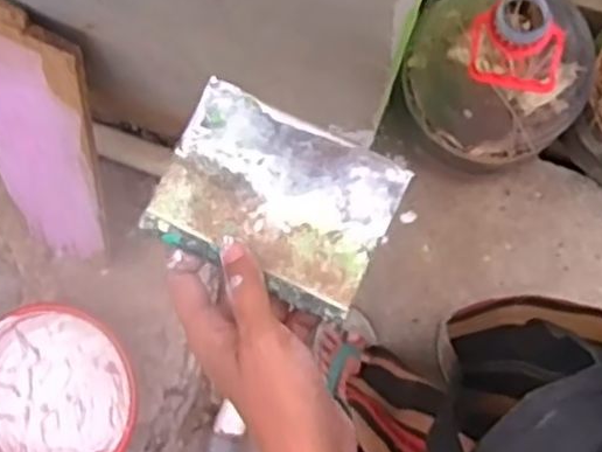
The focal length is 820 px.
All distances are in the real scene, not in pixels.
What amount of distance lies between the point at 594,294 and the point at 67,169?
2.628 feet

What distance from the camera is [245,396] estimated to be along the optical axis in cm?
38.5

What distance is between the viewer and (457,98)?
104.5cm

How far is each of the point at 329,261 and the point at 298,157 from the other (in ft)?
0.183

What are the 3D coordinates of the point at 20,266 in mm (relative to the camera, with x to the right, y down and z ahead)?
(-410, 58, 1189)

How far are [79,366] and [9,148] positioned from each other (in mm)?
358

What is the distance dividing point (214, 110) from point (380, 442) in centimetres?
37.0

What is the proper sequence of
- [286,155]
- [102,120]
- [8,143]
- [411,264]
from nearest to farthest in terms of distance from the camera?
[286,155] < [8,143] < [102,120] < [411,264]

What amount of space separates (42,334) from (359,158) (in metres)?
0.845

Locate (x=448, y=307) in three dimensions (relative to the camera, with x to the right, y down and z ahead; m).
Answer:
(0.220, 0.120, 1.259)

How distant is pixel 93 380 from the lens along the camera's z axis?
115.6cm

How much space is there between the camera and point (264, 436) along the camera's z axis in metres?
0.382

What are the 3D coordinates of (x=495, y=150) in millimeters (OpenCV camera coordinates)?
(252, -100, 1071)

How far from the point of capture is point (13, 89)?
0.810 m

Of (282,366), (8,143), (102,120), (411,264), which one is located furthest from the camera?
(411,264)

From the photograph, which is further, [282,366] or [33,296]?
[33,296]

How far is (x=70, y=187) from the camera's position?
0.975 meters

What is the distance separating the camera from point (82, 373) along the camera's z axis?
1.161 m

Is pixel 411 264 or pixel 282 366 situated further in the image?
pixel 411 264

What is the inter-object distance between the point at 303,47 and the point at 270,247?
8.04 inches

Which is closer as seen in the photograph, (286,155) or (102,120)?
(286,155)

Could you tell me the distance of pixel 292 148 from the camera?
42.5 centimetres

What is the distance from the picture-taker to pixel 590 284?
126.5 cm
